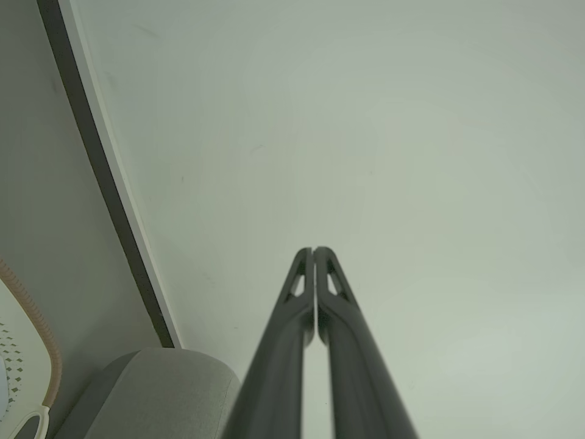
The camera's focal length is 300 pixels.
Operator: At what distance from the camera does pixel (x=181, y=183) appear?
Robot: 688 millimeters
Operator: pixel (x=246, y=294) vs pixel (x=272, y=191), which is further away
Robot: Pixel (x=246, y=294)
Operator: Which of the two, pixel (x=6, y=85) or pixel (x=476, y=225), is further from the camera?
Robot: Pixel (x=476, y=225)
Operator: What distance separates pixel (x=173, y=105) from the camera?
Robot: 607 millimeters
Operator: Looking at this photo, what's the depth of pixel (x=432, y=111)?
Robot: 569 millimeters
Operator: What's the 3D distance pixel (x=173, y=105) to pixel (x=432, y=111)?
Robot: 509 millimeters
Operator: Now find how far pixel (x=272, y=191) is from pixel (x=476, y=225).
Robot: 486 millimeters
